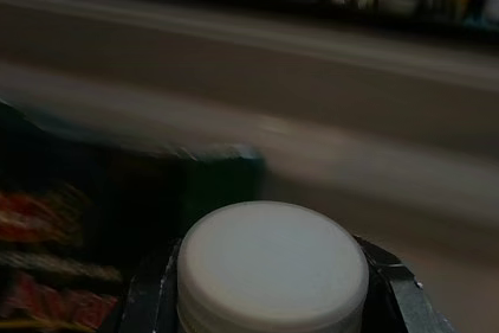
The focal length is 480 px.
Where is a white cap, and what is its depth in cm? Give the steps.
Position in the image: (274, 276)
Edge pixels: (180, 298), (363, 298)
Apparent size = 363 - 180 = 183 px
True size ~ 3.1 cm
Distance from the camera = focal length * true size / apparent size = 480 * 3.1 / 183 = 8.1 cm
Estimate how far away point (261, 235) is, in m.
0.088
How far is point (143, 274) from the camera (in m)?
0.083
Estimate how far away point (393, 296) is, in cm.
7.7
